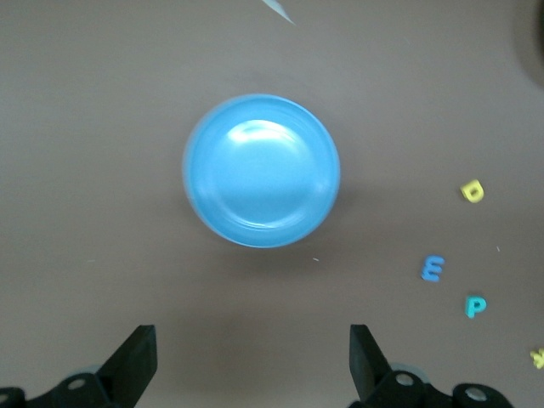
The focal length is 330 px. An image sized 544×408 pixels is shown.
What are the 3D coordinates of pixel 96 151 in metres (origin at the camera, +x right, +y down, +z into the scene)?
(-0.242, -0.076, 0.445)

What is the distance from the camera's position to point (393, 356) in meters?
0.507

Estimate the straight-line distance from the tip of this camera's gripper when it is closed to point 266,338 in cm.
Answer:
36.4

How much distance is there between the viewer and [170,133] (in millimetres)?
440

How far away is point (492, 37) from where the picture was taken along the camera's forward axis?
0.415 metres

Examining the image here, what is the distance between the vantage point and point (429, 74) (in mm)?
424

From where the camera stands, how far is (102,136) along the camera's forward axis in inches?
17.35

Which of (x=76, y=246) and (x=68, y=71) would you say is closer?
(x=68, y=71)

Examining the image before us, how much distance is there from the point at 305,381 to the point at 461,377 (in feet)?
0.810

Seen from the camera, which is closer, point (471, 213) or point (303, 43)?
point (303, 43)

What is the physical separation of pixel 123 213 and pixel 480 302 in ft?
1.748

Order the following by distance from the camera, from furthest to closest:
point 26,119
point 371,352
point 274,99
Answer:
point 26,119
point 274,99
point 371,352

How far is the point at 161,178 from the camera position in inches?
17.81

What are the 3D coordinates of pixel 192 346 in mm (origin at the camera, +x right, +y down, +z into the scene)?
(-126, 213, 504)

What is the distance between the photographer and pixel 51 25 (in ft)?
1.354

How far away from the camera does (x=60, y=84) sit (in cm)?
42.7

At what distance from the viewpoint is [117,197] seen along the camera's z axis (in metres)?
0.458

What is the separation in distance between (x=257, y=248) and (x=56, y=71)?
353mm

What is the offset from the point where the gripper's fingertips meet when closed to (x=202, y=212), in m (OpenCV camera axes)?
(-0.085, -0.056, 0.273)

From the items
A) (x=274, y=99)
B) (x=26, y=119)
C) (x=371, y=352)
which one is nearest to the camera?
(x=371, y=352)

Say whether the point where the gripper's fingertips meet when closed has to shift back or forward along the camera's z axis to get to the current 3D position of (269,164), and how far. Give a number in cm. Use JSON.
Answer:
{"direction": "forward", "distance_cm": 27.7}

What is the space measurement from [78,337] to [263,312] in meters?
0.289

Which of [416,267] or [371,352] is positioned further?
[416,267]

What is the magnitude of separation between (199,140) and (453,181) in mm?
349

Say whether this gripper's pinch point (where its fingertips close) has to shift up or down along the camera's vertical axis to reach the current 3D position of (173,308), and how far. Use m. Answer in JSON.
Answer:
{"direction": "down", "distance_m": 0.088}

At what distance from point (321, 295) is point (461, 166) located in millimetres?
267

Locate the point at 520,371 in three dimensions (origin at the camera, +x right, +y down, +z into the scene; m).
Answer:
(0.385, 0.255, 0.512)
